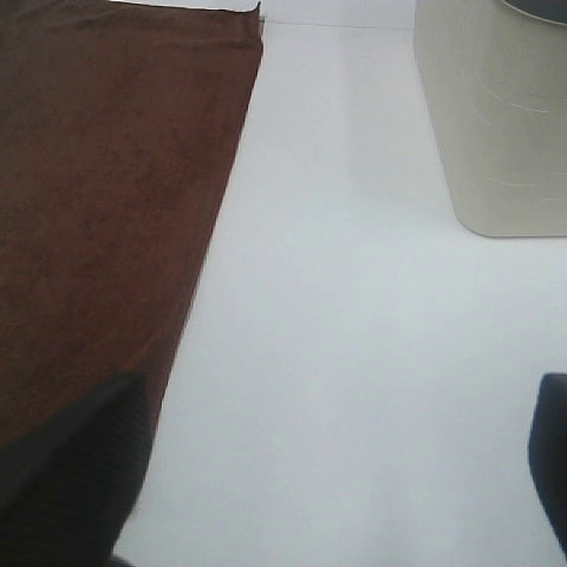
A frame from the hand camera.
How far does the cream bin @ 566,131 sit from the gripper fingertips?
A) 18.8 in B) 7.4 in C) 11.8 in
C) 11.8 in
